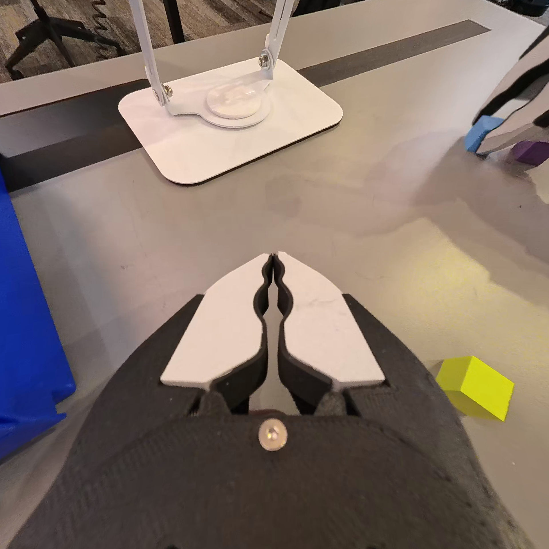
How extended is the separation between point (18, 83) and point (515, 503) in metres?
0.59

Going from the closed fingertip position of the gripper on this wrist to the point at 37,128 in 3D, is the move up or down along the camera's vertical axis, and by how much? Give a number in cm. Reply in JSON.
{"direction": "up", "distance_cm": 14.4}

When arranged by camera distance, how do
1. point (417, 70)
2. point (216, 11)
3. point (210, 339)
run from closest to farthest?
1. point (210, 339)
2. point (417, 70)
3. point (216, 11)

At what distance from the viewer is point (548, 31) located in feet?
0.68

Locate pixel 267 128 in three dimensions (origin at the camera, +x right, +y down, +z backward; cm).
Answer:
(-0.8, -16.4, -25.8)

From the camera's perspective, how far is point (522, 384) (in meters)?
0.16

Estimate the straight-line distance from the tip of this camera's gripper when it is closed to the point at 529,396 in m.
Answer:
0.20

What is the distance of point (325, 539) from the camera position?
37 mm

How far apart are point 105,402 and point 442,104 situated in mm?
443

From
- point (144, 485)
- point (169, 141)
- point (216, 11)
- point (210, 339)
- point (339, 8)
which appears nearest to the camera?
point (144, 485)

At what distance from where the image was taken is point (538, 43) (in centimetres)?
21.3

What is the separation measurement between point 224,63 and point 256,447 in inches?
16.83

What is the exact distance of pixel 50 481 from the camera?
12.7cm

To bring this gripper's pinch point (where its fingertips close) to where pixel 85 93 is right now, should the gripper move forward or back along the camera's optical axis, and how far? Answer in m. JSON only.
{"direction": "forward", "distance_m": 0.129}

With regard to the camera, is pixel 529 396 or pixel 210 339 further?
pixel 529 396

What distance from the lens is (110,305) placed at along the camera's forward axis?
0.556 ft

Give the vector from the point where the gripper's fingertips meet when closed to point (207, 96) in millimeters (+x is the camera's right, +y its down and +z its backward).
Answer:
(-76, -192, -119)

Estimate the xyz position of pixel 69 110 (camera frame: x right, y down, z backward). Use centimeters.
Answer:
(-22.9, -18.4, -25.7)

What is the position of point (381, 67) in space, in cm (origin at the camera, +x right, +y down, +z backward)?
(15.5, -30.1, -33.5)

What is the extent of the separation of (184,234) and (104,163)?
121 millimetres

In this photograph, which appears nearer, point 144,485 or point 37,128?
point 144,485

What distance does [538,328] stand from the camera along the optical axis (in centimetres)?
18.0

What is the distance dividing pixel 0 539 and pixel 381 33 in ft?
2.21

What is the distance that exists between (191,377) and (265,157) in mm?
236

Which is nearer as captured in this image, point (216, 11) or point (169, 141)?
point (169, 141)

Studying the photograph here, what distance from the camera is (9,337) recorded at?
0.12m

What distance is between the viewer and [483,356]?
0.17 m
